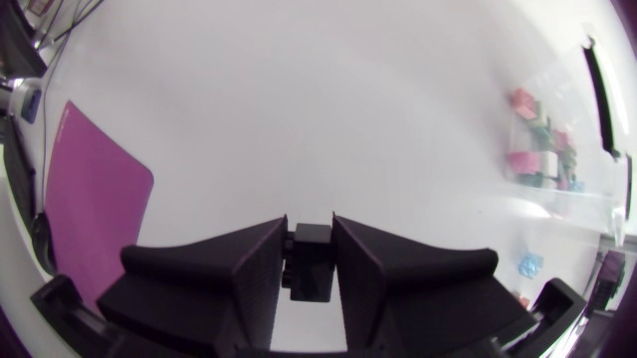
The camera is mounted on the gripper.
Prompt: Find the depth of the small black brick at 311,270. Round it.
Response: about 9cm

Prompt: Measure the straight-line distance from the spot at 438,75 to the small black brick at 311,270. Round it.
Response: about 23cm

Prompt: Let me know the depth of the spot at 199,136. Round it.
Response: about 19cm

Prompt: I wonder if the spot at 398,254 is further away from the camera than the spot at 167,183. Answer yes or no.
Response: no

